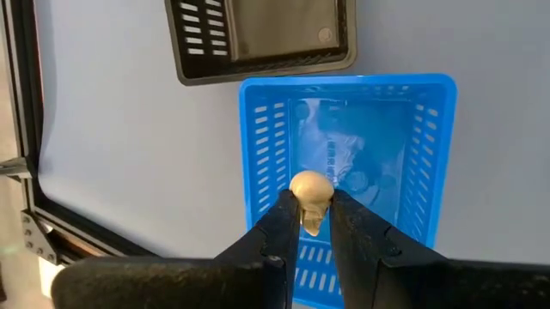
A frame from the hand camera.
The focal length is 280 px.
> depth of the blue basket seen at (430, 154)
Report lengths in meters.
Approximately 0.151 m.
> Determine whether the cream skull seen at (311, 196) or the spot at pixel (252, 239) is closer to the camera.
The spot at pixel (252, 239).
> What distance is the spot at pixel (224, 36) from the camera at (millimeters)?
Approximately 211 mm.
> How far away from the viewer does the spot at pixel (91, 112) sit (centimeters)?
Approximately 29.3 cm.
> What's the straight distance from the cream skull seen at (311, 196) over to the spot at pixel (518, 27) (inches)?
Approximately 6.6 in.
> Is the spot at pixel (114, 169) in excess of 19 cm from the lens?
Yes.
